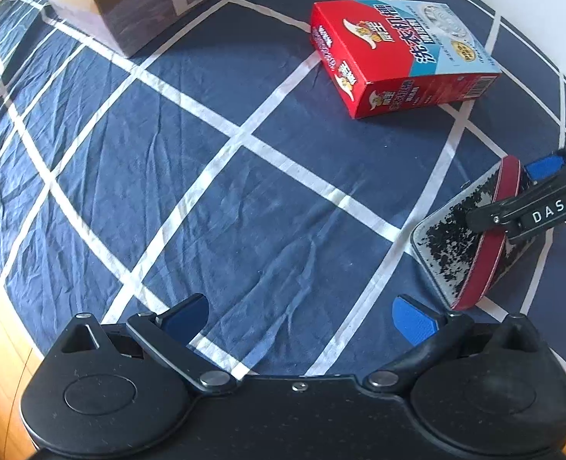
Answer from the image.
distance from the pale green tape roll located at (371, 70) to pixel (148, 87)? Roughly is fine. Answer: I can't answer that: there isn't a pale green tape roll in the photo.
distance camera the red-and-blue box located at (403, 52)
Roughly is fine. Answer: 180 mm.
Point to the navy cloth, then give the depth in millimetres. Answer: (176, 187), 217 mm
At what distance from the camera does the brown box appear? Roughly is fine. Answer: 198 mm.
